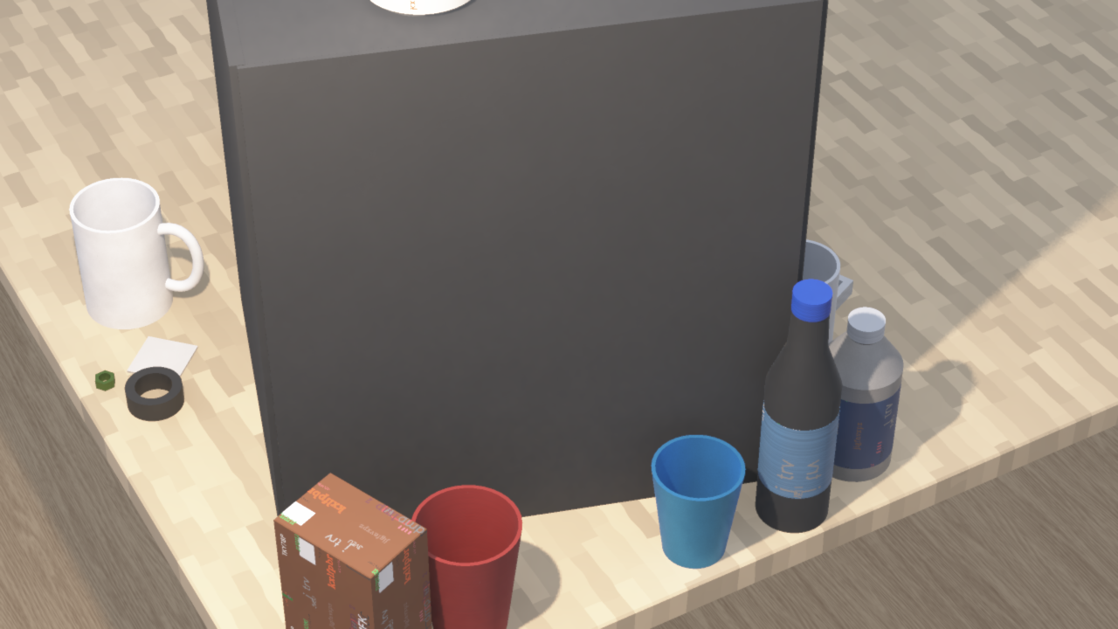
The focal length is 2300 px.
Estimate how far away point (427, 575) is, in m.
1.688
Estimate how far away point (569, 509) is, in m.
1.879
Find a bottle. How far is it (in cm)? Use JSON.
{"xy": [866, 397], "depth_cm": 184.2}
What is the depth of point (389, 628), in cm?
167.5
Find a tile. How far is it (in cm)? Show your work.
Position in the image: (163, 355)
Edges: (137, 354), (187, 363)
Span in the image = √((187 − 137)² + (363 − 354)²) = 51 px
Actual span ≈ 4.7 cm
Distance = focal length × actual span ÷ span in the image = 2300 × 4.7 ÷ 51 = 212.0 cm
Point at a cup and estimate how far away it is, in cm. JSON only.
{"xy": [471, 538], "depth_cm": 177.4}
